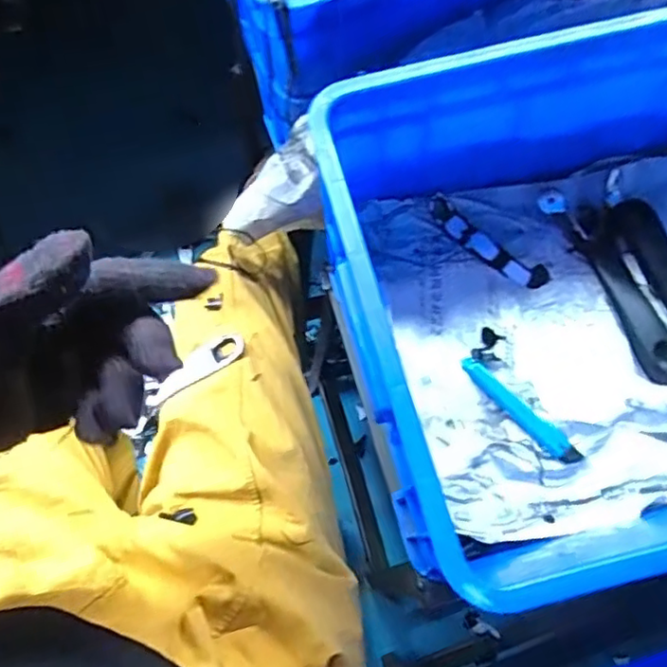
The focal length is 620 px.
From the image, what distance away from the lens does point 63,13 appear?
0.90 metres

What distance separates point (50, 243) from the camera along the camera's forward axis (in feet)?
0.86

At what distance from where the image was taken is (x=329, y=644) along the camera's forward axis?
41.1 cm

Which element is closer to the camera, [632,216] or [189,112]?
[632,216]

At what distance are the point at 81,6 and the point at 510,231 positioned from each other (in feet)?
2.46

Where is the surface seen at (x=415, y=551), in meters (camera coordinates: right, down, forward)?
(0.068, 0.181, 0.509)

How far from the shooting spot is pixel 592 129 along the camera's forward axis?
1.743 ft

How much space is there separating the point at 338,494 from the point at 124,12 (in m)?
0.87

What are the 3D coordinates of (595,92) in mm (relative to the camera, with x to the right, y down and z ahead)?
(209, -192, 491)

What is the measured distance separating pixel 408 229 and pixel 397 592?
2.235 feet

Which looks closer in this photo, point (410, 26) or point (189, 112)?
point (410, 26)

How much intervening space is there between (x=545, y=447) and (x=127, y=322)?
0.36 metres

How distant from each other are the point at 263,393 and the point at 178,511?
0.12m

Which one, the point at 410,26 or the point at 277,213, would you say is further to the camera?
the point at 277,213

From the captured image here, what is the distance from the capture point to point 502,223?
0.58 metres

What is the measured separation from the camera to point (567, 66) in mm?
461

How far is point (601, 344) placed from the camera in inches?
22.08

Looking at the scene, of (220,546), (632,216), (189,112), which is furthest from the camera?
(189,112)

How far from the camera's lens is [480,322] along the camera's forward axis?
564 millimetres

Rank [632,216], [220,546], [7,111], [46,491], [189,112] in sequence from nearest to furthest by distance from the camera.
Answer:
1. [220,546]
2. [46,491]
3. [632,216]
4. [7,111]
5. [189,112]

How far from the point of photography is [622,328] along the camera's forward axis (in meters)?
0.57

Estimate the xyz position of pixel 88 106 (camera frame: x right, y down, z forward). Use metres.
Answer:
(-0.425, -0.393, 1.067)

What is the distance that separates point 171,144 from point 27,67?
0.33m
